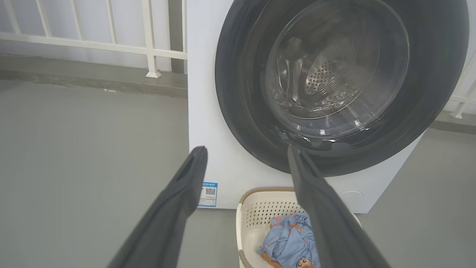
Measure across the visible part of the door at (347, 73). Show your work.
Actual span ≈ 45.1 cm
Opposite edges: (215, 73), (460, 73)
Span in the image = 460 − 215 = 245 px
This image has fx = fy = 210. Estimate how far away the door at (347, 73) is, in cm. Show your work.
Depth = focal length × actual span / span in the image = 210 × 45.1 / 245 = 38.7 cm
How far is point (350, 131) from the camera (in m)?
0.482
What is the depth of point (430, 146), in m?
1.171
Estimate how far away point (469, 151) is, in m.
1.184
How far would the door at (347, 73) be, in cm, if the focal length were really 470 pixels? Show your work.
Depth = focal length × actual span / span in the image = 470 × 45.1 / 245 = 86.5 cm
